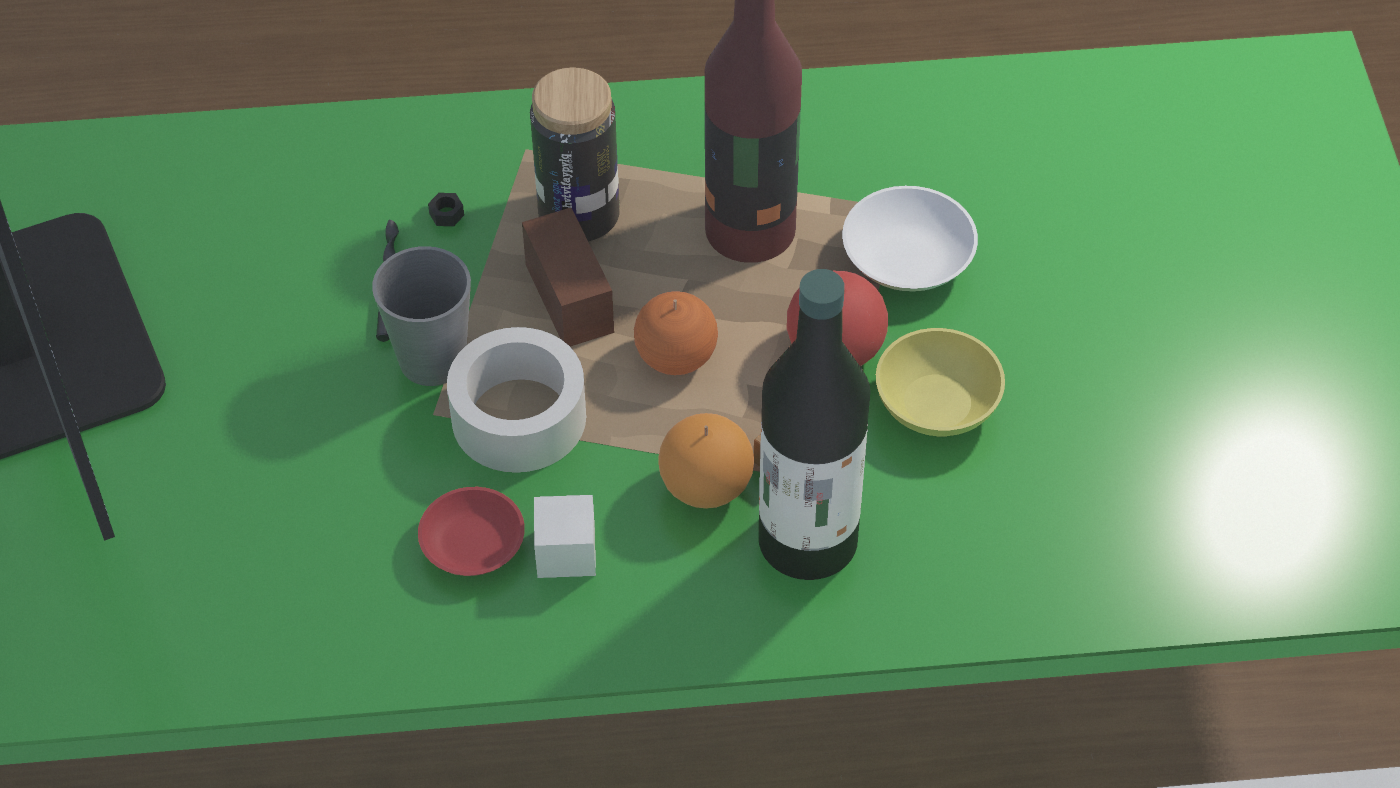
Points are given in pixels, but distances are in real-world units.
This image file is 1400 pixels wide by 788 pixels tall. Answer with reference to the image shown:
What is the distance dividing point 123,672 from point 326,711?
0.511 ft

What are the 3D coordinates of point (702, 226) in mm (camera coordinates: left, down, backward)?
(-2, -140, -2087)

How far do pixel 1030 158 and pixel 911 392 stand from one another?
27.9cm

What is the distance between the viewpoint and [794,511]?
1807 millimetres

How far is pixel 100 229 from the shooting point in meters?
2.075

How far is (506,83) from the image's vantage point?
10.533ft

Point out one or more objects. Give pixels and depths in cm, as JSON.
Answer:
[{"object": "bottle", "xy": [813, 441], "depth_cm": 173.4}, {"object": "jar", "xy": [576, 148], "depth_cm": 197.8}]

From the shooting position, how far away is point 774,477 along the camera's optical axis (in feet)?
5.875

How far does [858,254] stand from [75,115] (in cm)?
148.1

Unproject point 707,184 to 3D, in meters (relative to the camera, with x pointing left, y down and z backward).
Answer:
(-0.006, -0.170, -2.024)

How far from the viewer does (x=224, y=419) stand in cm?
196.8

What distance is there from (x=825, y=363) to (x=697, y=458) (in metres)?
0.200

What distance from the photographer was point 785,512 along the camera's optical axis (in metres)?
1.813

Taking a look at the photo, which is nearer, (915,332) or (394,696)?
(394,696)

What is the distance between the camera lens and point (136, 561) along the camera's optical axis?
1.888 m

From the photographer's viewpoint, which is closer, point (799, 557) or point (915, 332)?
point (799, 557)

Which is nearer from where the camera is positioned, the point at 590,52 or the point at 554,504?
the point at 554,504

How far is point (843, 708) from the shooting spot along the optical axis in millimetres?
2653
